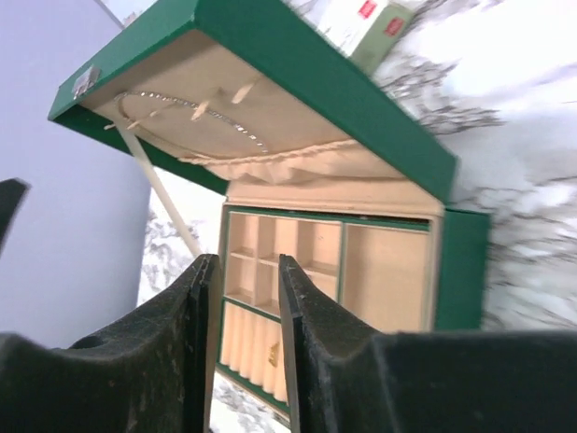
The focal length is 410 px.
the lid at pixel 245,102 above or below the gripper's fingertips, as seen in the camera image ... above
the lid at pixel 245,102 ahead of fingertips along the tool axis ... 0.095 metres
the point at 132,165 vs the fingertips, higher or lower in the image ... higher
